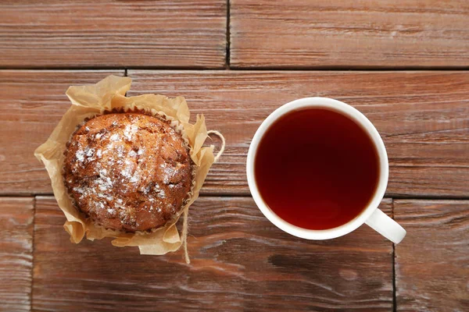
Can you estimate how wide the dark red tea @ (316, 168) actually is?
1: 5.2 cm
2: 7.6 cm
2: 7.6 cm
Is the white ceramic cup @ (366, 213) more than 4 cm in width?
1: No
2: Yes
2: Yes
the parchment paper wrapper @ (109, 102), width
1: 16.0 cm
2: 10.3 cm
2: 10.3 cm
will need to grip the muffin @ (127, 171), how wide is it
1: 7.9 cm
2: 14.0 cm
1: 7.9 cm
